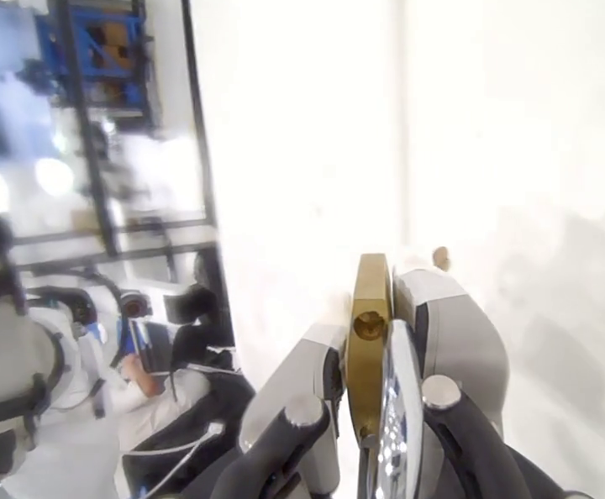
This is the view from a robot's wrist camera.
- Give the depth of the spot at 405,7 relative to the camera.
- 16.9 centimeters
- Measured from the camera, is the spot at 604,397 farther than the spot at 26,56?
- no
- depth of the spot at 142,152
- 439.2 centimeters
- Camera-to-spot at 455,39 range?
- 14.7 centimeters
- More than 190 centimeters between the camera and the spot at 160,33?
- yes
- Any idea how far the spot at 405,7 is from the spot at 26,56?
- 448.7 centimeters
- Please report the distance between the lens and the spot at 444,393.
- 8.1 centimeters
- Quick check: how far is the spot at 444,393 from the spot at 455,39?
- 12.8 centimeters
